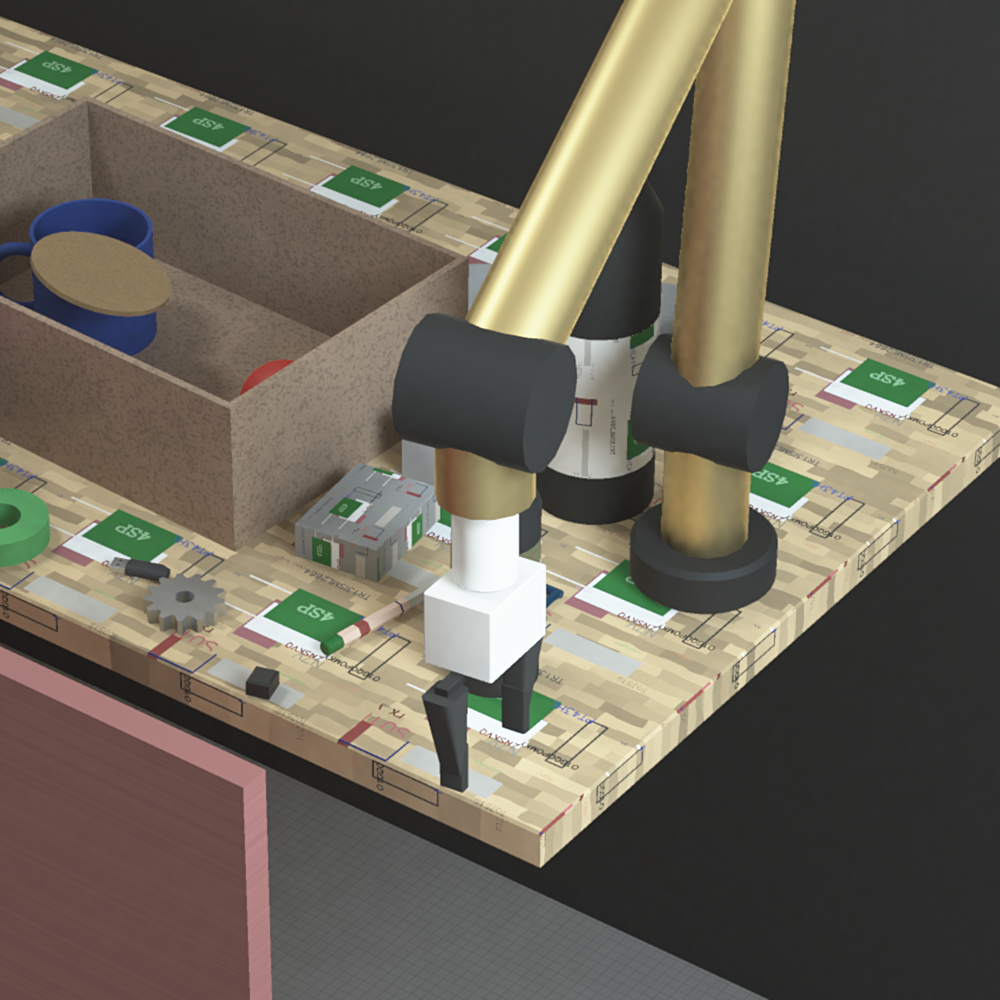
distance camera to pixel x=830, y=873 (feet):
11.9
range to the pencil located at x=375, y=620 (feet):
9.4
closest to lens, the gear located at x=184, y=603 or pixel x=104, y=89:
gear located at x=184, y=603
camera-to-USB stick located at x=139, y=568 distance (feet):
9.6
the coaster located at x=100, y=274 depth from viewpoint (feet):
10.0
